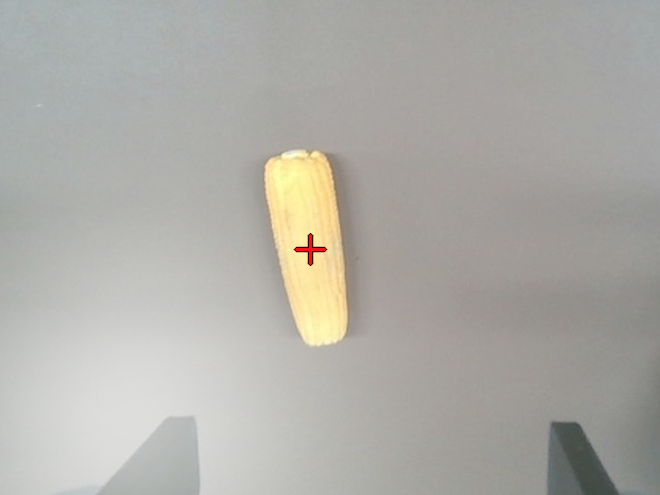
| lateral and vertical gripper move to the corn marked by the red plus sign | left by 6.8 cm, up by 0.2 cm |
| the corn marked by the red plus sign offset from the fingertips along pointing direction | 29.0 cm |
